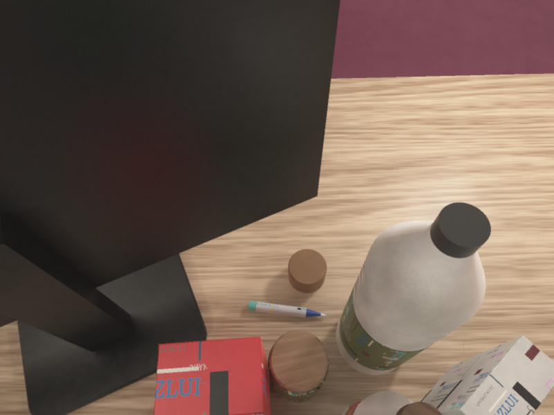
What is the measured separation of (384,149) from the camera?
2.138ft

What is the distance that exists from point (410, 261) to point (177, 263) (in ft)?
1.198

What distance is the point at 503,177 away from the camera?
2.031ft

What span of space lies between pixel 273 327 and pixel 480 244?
338 mm

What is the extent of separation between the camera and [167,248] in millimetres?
425

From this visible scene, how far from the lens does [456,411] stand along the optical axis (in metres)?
0.320

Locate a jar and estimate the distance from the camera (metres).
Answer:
[298, 365], 0.387 metres

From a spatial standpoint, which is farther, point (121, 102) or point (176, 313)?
point (176, 313)

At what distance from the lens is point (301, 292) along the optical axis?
21.03 inches

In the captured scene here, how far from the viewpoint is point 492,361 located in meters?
0.351

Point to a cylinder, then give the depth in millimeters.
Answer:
[307,270], 515 millimeters

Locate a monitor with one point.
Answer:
(142,167)

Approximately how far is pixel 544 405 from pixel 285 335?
322 millimetres

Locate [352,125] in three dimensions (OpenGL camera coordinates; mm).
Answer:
(128, 139, -679)

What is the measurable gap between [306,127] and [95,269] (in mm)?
248

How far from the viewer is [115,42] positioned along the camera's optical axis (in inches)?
8.69

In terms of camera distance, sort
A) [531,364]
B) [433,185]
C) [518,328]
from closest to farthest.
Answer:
[531,364]
[518,328]
[433,185]

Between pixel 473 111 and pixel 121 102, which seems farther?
pixel 473 111

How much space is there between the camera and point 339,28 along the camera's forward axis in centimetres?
179.4

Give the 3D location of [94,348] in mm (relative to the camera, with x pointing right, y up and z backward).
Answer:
(-223, -173, -490)

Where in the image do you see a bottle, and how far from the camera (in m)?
(414, 288), 0.269 m
